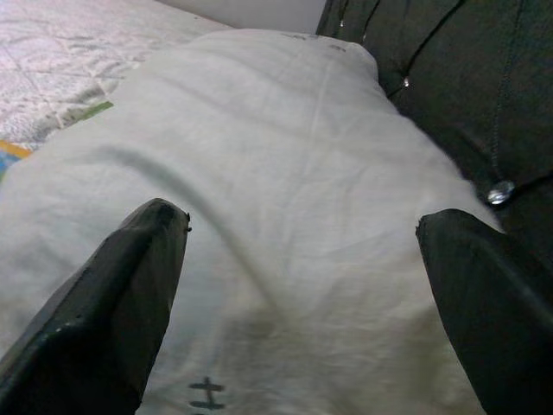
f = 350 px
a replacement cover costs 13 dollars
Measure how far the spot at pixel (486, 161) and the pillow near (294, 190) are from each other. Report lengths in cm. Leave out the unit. 17.7
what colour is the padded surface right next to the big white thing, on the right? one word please black
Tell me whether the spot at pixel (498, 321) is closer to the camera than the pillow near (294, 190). yes
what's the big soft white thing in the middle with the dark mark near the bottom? it looks like a white pillow.
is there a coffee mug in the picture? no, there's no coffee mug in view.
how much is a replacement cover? a replacement cover costs 13 dollars.
